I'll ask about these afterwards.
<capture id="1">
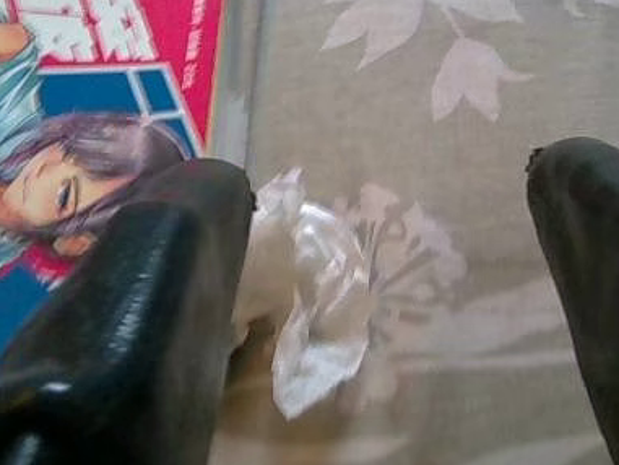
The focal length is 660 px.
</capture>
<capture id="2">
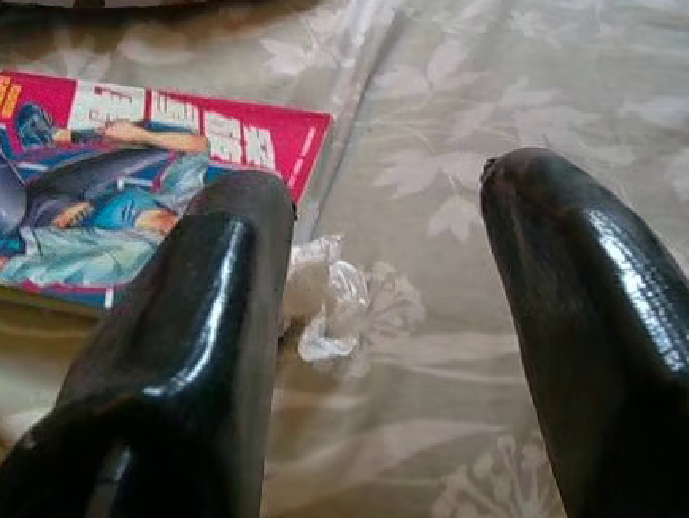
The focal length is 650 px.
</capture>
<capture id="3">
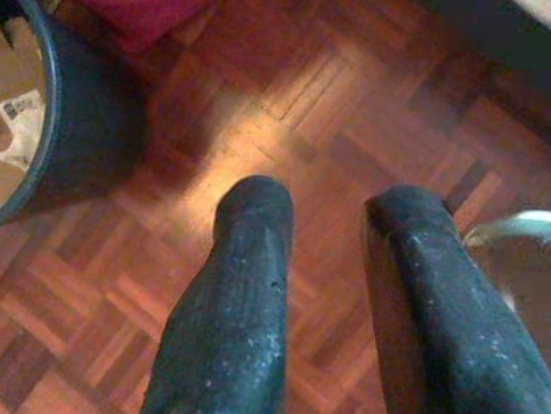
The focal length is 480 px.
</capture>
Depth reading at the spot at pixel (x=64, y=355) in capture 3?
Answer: 76.4 centimetres
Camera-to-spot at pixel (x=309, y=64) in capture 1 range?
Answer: 20.8 centimetres
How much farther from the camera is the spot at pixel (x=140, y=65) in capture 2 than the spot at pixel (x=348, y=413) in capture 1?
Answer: 24.5 centimetres
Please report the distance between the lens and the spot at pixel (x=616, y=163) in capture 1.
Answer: 8.0 centimetres
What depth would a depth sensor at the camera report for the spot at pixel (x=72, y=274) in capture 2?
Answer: 29.6 centimetres
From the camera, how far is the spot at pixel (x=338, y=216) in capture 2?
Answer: 33.0 centimetres
